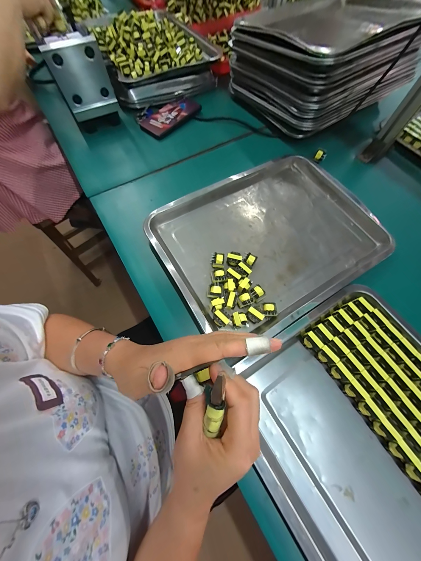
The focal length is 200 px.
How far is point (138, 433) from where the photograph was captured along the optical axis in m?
0.312

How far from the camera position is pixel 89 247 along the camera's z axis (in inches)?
41.61

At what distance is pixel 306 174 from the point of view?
434mm

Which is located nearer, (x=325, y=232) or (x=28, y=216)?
(x=325, y=232)

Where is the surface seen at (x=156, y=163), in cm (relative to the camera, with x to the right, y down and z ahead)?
(-11.8, -25.8, 43.9)

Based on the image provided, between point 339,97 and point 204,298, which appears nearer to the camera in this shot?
point 204,298

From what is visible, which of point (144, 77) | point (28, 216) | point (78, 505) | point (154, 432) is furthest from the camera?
point (28, 216)

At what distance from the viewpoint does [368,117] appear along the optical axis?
1.766 feet

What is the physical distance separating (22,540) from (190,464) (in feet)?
0.421

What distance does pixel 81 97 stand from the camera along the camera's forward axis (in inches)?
16.98

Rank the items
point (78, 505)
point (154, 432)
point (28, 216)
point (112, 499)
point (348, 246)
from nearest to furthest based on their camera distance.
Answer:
point (78, 505) → point (112, 499) → point (154, 432) → point (348, 246) → point (28, 216)

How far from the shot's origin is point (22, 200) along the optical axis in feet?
1.979

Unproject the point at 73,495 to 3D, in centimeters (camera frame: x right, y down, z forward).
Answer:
(-12.8, 20.0, 18.6)

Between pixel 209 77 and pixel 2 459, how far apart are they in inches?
32.60

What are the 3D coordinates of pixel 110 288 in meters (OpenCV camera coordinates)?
(-0.667, 0.053, 1.327)

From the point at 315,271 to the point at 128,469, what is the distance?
16.27 inches

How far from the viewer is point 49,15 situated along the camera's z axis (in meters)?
0.412

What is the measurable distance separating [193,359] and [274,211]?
13.30 inches

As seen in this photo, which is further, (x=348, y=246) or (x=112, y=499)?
(x=348, y=246)

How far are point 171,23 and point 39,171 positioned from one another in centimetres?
60.1

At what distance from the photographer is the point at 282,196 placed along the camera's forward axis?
414 mm

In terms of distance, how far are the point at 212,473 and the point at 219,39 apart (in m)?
1.059

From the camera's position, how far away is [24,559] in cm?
14.2
